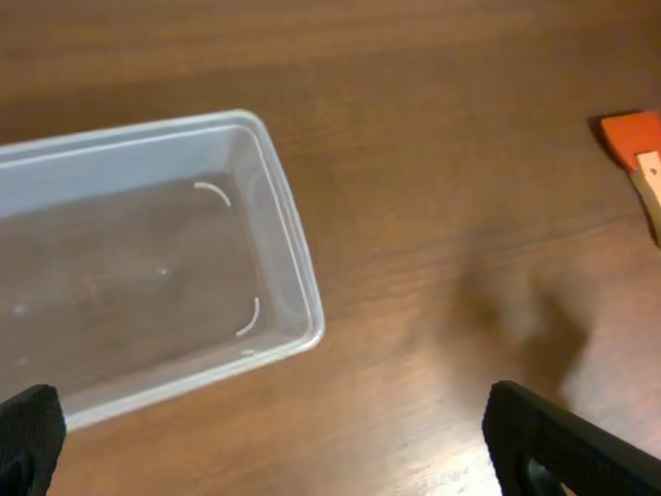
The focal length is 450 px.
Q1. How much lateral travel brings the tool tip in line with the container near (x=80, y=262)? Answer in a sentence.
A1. Compared with the fingertips, the container near (x=80, y=262) sits off to the side by 170 mm left.

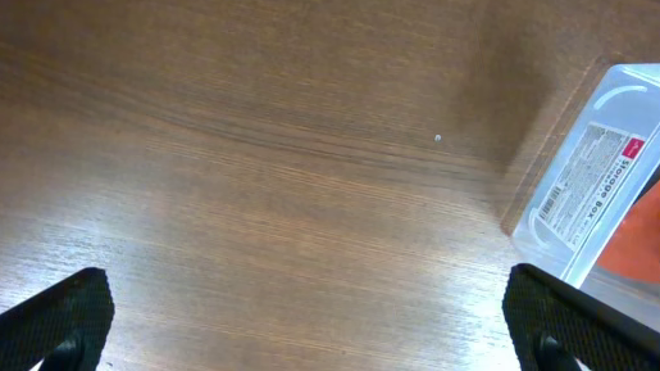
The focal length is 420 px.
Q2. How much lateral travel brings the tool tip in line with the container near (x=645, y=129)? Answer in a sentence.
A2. Compared with the fingertips, the container near (x=645, y=129) sits off to the side by 198 mm right.

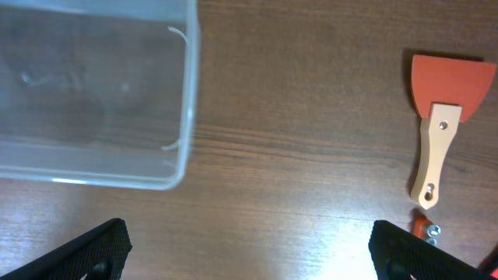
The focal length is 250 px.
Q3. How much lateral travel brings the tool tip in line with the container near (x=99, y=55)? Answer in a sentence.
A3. Compared with the fingertips, the container near (x=99, y=55) sits off to the side by 182 mm left.

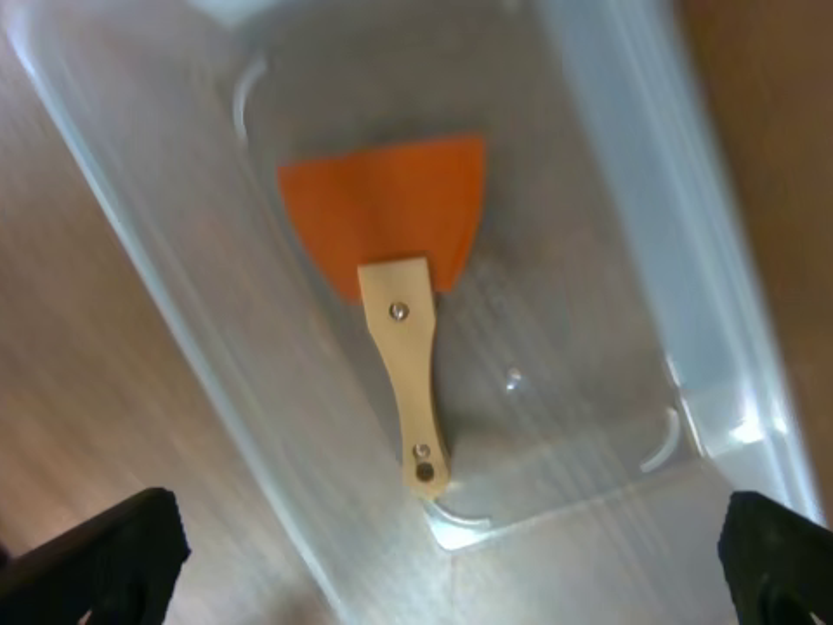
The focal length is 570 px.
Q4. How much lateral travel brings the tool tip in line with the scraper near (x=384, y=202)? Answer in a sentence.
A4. Compared with the fingertips, the scraper near (x=384, y=202) sits off to the side by 30 mm left.

